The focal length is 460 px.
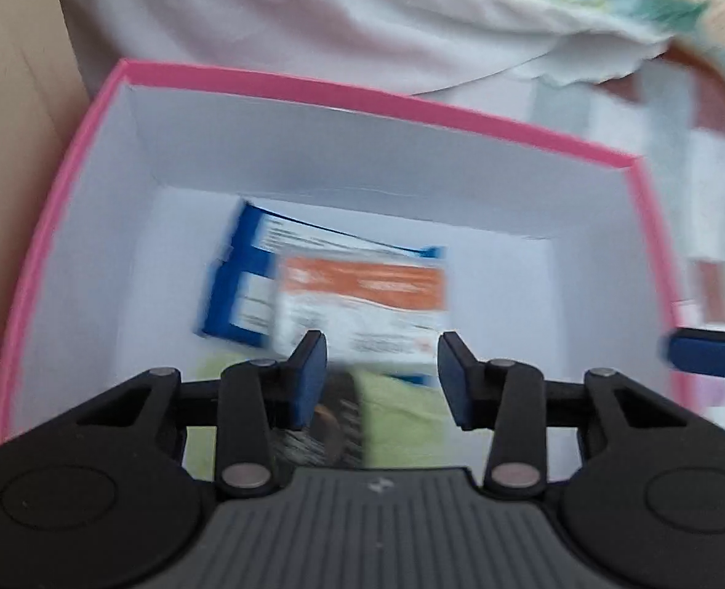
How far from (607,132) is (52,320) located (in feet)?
1.400

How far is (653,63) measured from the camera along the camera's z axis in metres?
0.331

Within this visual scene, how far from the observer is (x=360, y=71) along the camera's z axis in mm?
289

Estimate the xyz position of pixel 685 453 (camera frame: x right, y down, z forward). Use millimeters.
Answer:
(51, 27, 57)

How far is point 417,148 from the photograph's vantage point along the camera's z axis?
0.231 meters

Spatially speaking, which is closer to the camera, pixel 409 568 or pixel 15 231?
pixel 409 568

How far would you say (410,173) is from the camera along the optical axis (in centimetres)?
25.3

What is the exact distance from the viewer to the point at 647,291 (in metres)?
0.213

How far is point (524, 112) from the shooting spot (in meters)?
0.337

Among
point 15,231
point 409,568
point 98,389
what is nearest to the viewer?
point 409,568

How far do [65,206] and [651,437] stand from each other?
198 millimetres

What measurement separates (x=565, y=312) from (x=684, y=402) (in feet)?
0.403

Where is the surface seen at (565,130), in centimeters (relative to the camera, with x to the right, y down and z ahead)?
(17.3, -13.5, 34.5)

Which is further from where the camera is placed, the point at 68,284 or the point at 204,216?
the point at 204,216

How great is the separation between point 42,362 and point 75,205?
6.5cm

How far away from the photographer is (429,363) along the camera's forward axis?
8.76 inches

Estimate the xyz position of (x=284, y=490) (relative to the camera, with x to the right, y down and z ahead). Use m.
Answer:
(-0.011, 0.027, 0.059)

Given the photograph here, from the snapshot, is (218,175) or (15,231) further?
(218,175)

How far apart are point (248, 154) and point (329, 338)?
111 mm

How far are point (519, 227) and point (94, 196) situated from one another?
0.262 m

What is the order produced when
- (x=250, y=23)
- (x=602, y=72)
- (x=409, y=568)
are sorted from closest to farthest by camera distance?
(x=409, y=568)
(x=250, y=23)
(x=602, y=72)

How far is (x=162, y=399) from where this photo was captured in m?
0.084

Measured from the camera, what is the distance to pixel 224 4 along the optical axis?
0.220m
